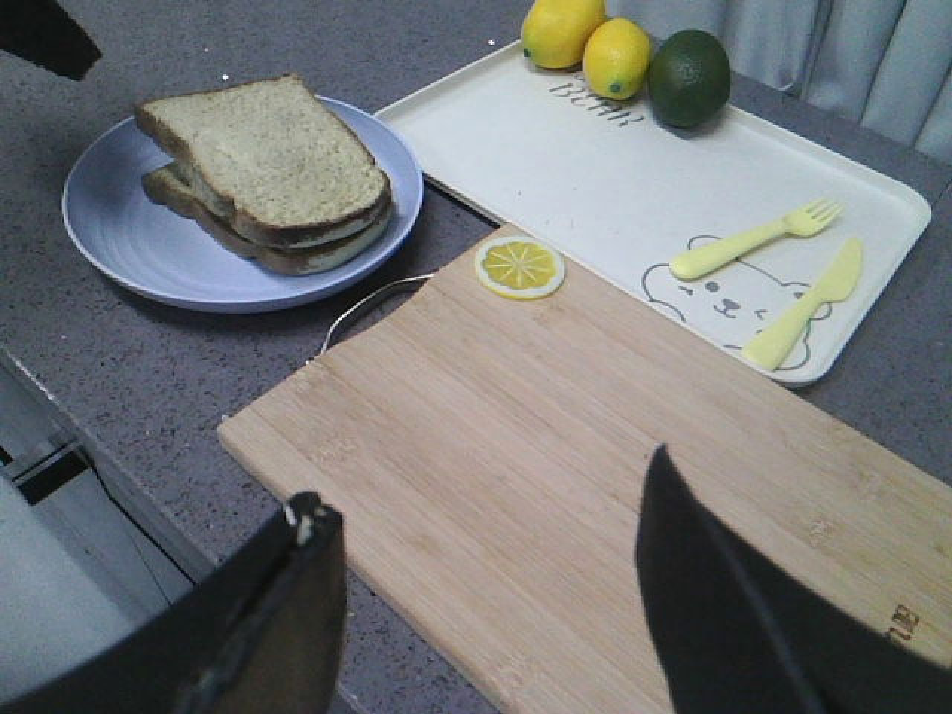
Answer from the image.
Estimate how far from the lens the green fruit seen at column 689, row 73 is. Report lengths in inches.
22.9 in
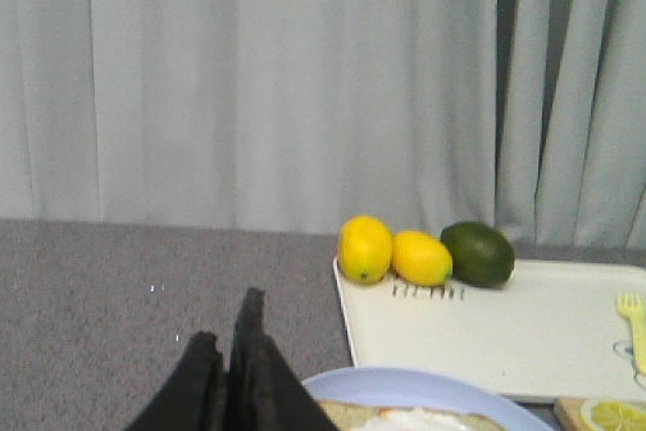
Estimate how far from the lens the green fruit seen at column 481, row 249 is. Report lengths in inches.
27.3 in
